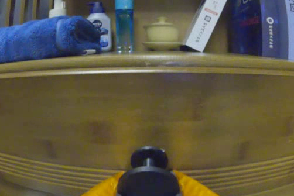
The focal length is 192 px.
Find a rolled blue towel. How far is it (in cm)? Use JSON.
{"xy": [34, 40], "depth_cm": 18.1}
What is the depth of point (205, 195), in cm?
9.9
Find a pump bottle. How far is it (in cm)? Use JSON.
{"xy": [58, 3], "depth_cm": 35.6}
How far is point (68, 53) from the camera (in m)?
0.21
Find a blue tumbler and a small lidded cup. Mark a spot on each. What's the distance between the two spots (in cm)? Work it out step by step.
Blue tumbler: pixel (123, 23), depth ≈ 37.2 cm
Small lidded cup: pixel (162, 33), depth ≈ 35.6 cm
Offset in the image plane ≈ 8.6 cm
Depth offset = 37.2 - 35.6 = 1.6 cm
Straight-line distance = sqrt(offset in the image plane^2 + depth offset^2) = sqrt(8.6^2 + 1.6^2) = 8.7 cm
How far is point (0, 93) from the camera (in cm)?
12.3
